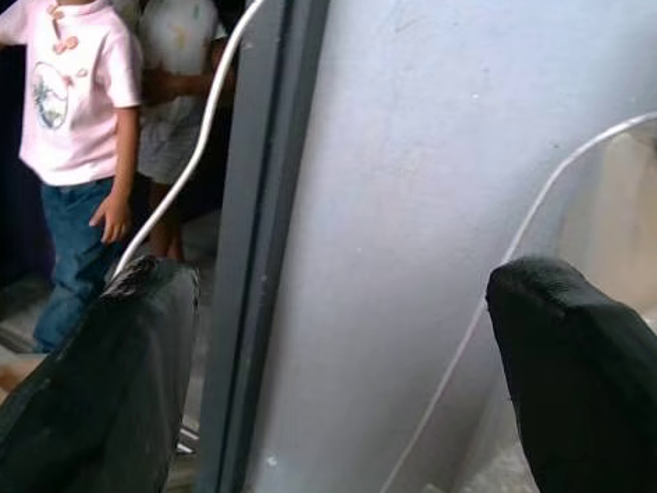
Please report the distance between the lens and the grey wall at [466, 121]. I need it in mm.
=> 655
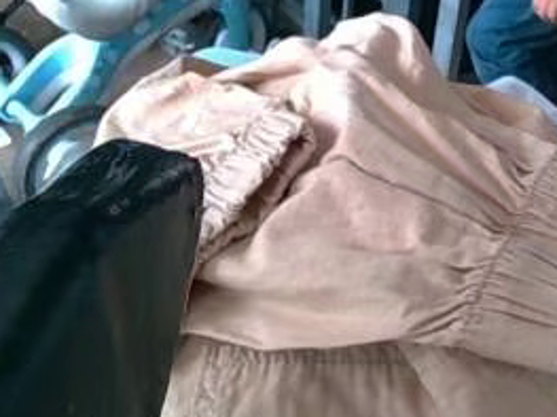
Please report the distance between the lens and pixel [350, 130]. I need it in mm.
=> 253
